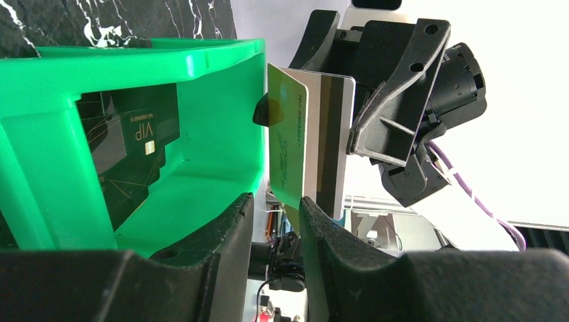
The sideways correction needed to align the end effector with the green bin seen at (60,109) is 6.6cm left.
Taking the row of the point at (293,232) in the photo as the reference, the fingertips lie above it.
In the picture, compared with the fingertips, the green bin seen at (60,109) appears higher.
